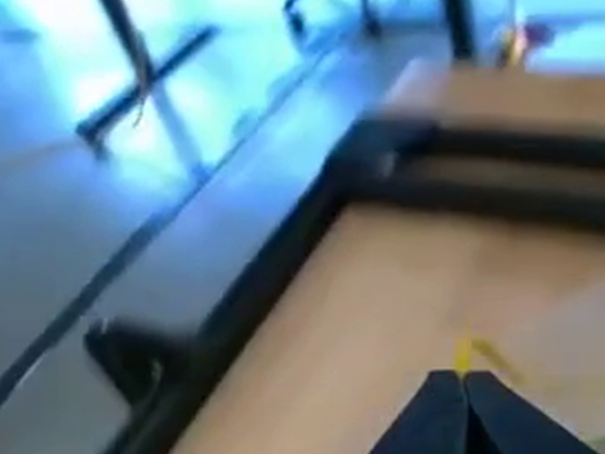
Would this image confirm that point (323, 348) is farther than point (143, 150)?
No

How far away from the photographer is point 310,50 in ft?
9.281

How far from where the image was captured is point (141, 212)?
229.6cm

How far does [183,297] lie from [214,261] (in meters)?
0.136

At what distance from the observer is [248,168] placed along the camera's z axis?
231.7cm

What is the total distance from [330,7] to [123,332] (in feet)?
9.424

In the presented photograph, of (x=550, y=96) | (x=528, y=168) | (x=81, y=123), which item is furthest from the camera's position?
(x=81, y=123)

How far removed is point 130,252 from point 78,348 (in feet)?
1.185

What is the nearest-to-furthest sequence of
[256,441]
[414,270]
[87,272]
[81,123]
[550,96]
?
[256,441]
[414,270]
[550,96]
[87,272]
[81,123]

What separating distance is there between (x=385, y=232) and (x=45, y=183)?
7.847 ft

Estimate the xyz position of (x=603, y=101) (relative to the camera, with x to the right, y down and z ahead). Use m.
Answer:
(0.204, -0.085, 0.476)

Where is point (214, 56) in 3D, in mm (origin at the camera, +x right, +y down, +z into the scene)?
(-351, -691, 3056)

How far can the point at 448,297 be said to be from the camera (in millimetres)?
383

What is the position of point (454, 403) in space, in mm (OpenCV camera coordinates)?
(19, 22, 88)

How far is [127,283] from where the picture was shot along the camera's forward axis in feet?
6.666

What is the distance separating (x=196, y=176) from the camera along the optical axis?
7.751 feet

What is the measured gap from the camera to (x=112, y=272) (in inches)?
82.27

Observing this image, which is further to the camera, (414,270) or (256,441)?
(414,270)

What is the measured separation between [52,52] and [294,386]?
3.586 m

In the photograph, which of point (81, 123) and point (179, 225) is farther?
point (81, 123)

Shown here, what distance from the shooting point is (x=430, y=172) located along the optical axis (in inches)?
17.92

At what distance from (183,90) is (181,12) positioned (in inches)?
31.59

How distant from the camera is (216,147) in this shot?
2.465 m
